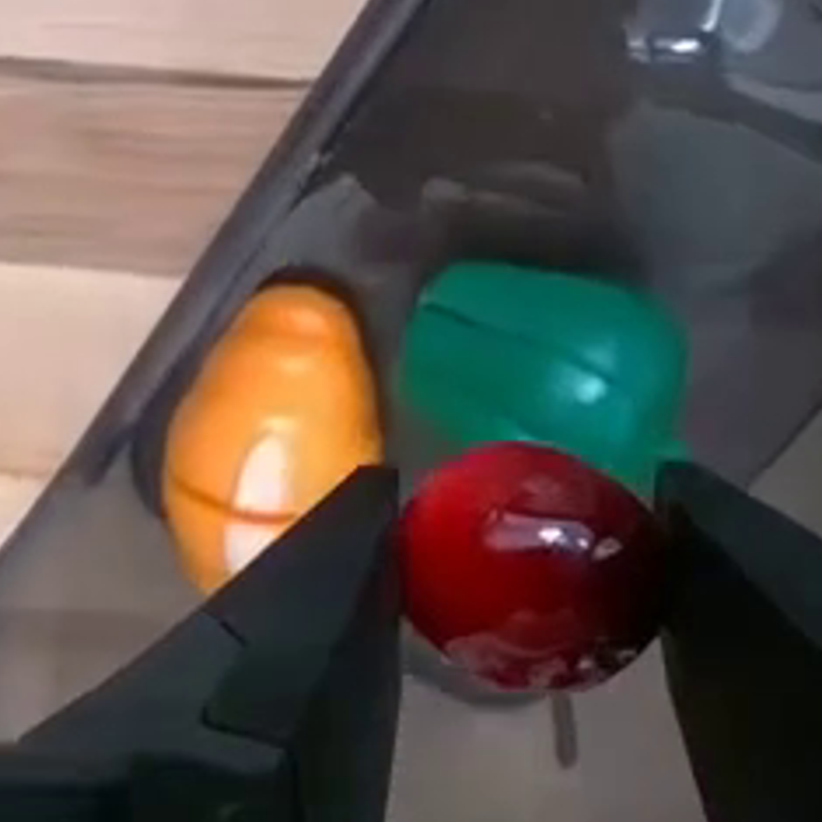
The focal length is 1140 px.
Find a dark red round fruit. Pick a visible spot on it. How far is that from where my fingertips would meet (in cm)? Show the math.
Where the fingertips would meet: at (544, 511), depth ~ 10.9 cm
Dark red round fruit: at (526, 529), depth ~ 9.1 cm
Ahead = object depth - fingertip depth = 9.1 - 10.9 = -1.8 cm
Right of the fingertips ~ -0.3 cm
Down from the fingertips ~ -0.1 cm
Straight-line distance = sqrt(ahead**2 + right**2 + down**2) = sqrt((-1.8)**2 + (-0.3)**2 + (-0.1)**2) = 1.8 cm
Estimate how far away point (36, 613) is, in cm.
27.6
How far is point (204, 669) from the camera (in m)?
0.07
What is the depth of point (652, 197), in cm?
23.4
